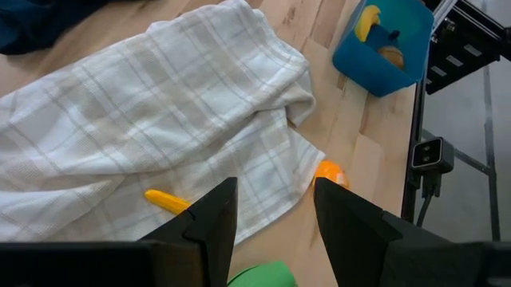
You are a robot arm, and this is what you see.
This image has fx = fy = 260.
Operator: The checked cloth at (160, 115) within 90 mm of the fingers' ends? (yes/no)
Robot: no
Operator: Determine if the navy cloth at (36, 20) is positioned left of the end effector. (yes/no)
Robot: yes
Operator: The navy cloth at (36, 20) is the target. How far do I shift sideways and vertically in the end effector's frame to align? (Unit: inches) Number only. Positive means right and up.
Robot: -9.1, 3.4
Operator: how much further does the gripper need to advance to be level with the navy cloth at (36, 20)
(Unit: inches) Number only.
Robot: 7.3
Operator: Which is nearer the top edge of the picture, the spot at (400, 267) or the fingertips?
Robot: the fingertips
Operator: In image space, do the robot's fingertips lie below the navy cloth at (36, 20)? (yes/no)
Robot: yes
